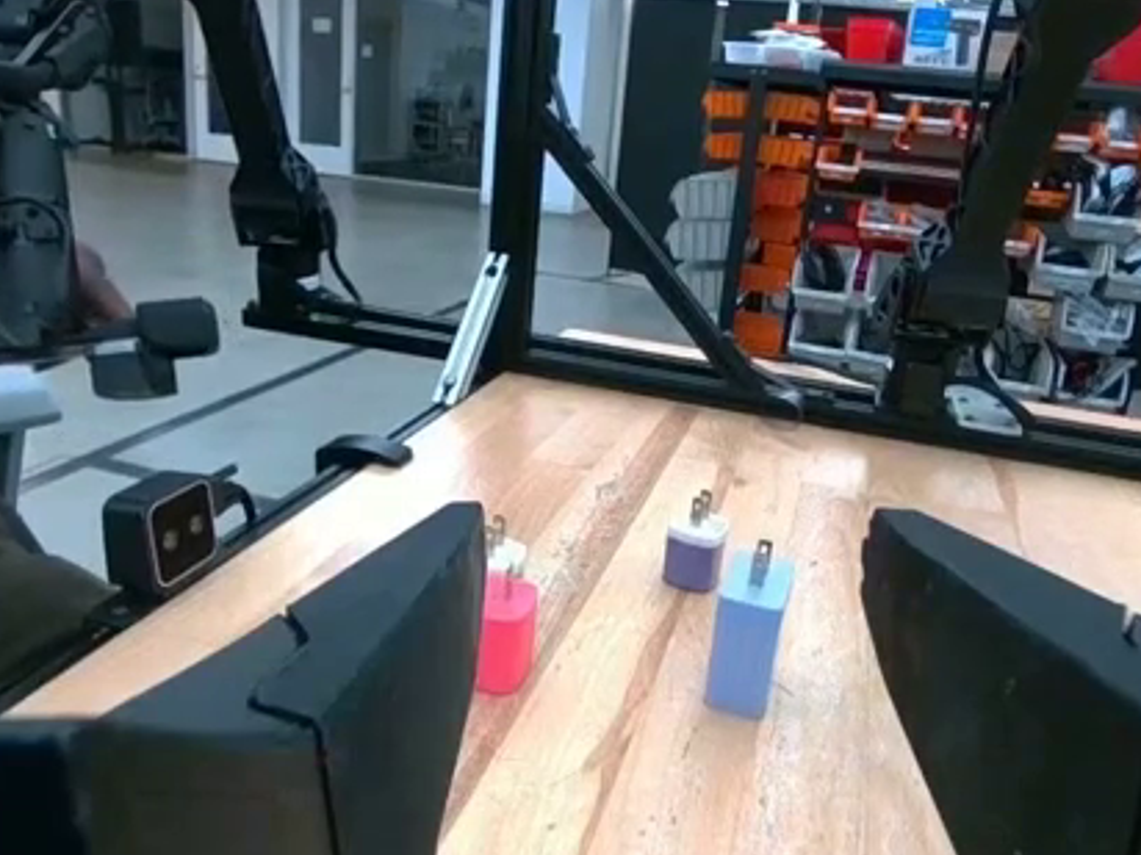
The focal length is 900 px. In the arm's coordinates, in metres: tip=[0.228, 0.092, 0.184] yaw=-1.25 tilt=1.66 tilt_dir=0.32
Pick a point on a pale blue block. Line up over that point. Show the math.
Pale blue block: pixel (754, 604)
Spot straight below the gripper: below the image
Error right in the image ≈ 0.073 m
Error up in the image ≈ 0.235 m
Image right, in the arm's axes = (cos(yaw), sin(yaw)) = (cos(-1.25), sin(-1.25)) = (0.315, -0.949)
Image up, in the arm's axes = (-sin(yaw), cos(yaw)) = (0.949, 0.315)
Move = error right × image right + error up × image up = 0.073 × (0.315, -0.949) + 0.235 × (0.949, 0.315) = (0.246, 0.005) m
Target = tip + move = (0.228, 0.092) + (0.246, 0.005) = (0.474, 0.097) m
Length of the move = √(0.246² + 0.005²) = 0.246 m
Lined up to begin with (within 0.02 m)? 0.246 ≥ 0.02, so no
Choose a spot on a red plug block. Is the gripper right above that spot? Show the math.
Red plug block: pixel (513, 599)
Spot straight below the gripper: below the image
Error right in the image ≈ -0.028 m
Error up in the image ≈ 0.252 m
Image right, in the arm's axes = (cos(yaw), sin(yaw)) = (cos(-1.25), sin(-1.25)) = (0.315, -0.949)
Image up, in the arm's axes = (-sin(yaw), cos(yaw)) = (0.949, 0.315)
Move = error right × image right + error up × image up = -0.028 × (0.315, -0.949) + 0.252 × (0.949, 0.315) = (0.230, 0.106) m
Target = tip + move = (0.228, 0.092) + (0.230, 0.106) = (0.458, 0.198) m
Length of the move = √(0.230² + 0.106²) = 0.253 m
Lined up (within 0.02 m)? 0.253 ≥ 0.02, so no
